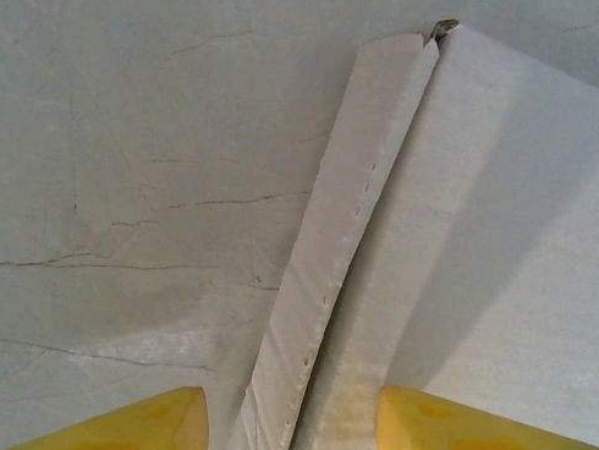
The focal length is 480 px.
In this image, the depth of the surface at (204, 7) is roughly 9.2 centimeters.
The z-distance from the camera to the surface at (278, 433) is 10.0 centimeters.
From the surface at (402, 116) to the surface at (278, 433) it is 6.8 centimeters.
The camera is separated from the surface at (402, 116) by 8.5 centimeters.
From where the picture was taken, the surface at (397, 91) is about 8.6 centimeters away.
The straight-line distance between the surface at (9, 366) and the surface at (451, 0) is 12.6 centimeters.
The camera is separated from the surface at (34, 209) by 9.4 centimeters.
